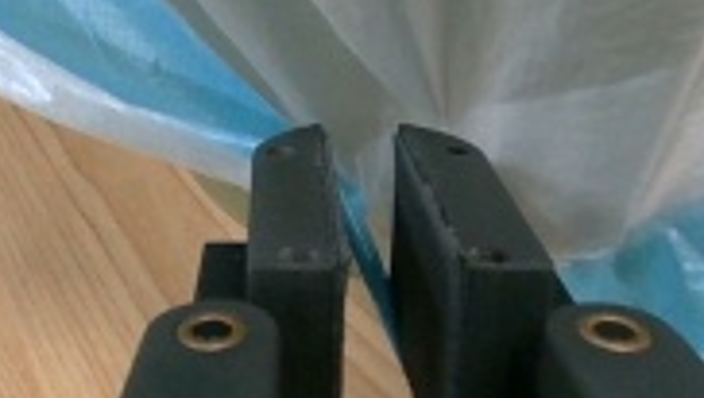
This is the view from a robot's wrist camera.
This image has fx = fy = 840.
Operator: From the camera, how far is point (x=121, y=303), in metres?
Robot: Point (x=121, y=303) sits about 0.169 m away.
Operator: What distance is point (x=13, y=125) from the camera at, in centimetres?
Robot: Looks like 21.3 cm.
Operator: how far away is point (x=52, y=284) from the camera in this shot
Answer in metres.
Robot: The depth is 0.175 m.
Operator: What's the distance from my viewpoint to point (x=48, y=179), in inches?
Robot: Approximately 7.8 in.
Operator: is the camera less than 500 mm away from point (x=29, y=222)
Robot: yes
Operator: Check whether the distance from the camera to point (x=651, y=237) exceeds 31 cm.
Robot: no
